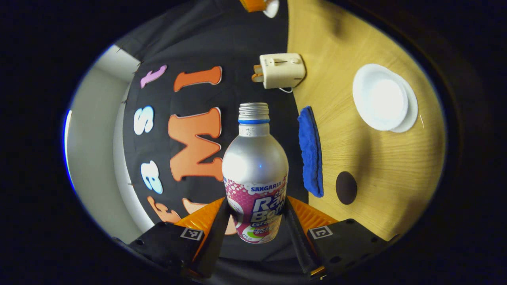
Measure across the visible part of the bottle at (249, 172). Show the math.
True size ≈ 5.5 cm
Endpoints: (222, 172), (287, 172)
Size in the image = 287 - 222 = 65 px
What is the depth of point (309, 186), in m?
0.415
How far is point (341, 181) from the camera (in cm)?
24.9
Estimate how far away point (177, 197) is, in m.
0.503
